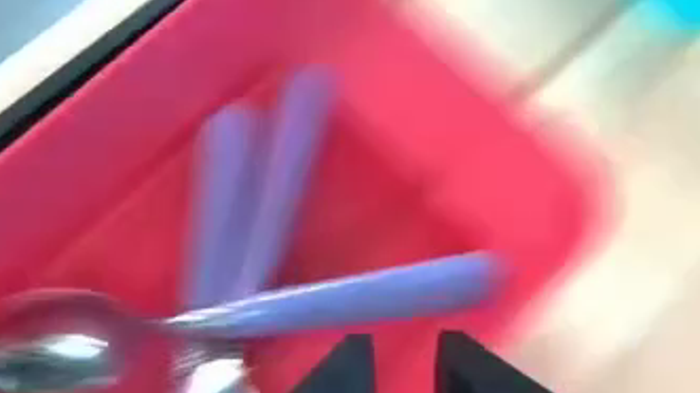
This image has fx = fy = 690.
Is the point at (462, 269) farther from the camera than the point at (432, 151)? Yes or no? No
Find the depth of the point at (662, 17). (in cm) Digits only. 28.2
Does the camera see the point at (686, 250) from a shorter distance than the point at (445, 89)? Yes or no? No
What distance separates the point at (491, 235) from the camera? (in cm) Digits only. 24.1
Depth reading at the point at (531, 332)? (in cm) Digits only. 23.6
